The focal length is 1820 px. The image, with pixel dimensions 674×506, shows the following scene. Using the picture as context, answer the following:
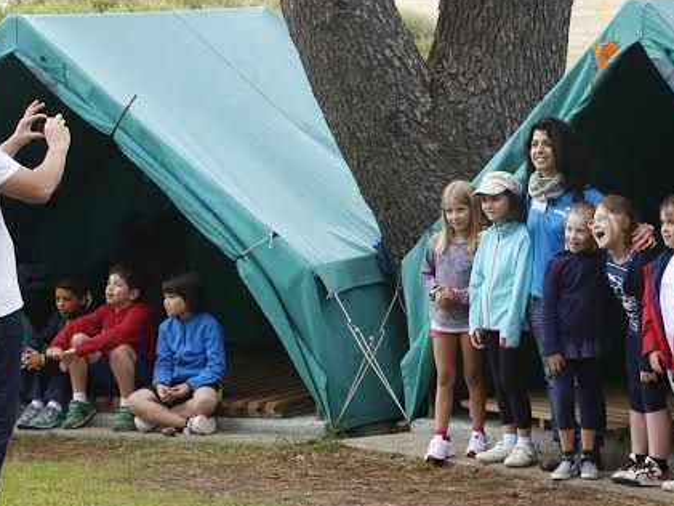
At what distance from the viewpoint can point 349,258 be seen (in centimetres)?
1000

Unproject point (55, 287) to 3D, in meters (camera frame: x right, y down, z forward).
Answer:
(-1.76, 0.22, 11.37)

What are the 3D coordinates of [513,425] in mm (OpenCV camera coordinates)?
(855, 836, 8812)

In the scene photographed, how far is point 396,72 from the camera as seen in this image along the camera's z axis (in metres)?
10.0

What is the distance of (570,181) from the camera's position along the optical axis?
28.0 ft

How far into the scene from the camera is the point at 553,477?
835cm

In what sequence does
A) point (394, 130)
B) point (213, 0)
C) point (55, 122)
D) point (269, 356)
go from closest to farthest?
point (55, 122) < point (394, 130) < point (269, 356) < point (213, 0)

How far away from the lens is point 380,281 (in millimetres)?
10232

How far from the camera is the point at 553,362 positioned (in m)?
8.29

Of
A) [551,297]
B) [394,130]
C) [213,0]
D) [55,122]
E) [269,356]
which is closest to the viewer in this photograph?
[55,122]

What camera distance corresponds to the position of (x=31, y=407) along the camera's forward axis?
10.4m

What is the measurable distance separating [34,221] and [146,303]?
2.12 m

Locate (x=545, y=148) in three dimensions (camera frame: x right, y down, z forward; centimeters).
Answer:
(97, -49, 848)

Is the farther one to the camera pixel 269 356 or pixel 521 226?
pixel 269 356

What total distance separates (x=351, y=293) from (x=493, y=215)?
1.52 m

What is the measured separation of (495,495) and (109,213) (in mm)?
5326

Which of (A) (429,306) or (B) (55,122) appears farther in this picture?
(A) (429,306)

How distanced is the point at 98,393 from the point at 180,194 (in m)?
1.48

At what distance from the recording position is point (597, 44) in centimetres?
854

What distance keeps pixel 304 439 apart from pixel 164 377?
0.91m

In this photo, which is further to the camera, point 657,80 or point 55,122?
point 657,80

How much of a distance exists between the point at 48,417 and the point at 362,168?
2.28m

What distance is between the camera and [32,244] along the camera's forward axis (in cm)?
1242
